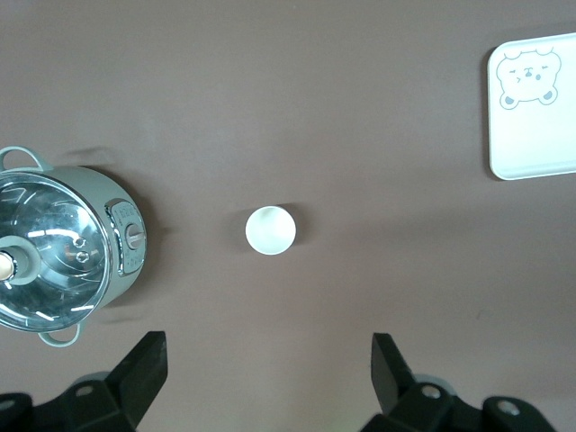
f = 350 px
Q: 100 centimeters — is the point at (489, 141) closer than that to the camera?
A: yes
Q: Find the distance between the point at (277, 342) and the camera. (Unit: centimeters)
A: That's 66.0 centimeters.
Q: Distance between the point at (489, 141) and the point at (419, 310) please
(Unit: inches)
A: I'd say 12.7 inches.
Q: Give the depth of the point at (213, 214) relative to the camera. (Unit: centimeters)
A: Roughly 62.2 centimeters.
